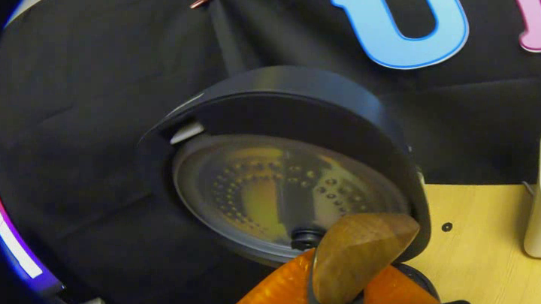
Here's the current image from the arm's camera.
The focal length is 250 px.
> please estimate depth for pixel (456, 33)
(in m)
~0.331 meters
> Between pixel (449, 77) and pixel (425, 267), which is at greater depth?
pixel (449, 77)
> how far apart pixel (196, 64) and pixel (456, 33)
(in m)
~0.907 meters
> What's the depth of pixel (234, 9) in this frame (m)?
~0.687 meters
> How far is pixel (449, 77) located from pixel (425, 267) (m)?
~0.460 meters
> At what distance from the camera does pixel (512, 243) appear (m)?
~0.218 meters
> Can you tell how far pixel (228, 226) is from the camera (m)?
~0.253 meters
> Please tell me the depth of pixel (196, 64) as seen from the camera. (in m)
~0.905 meters
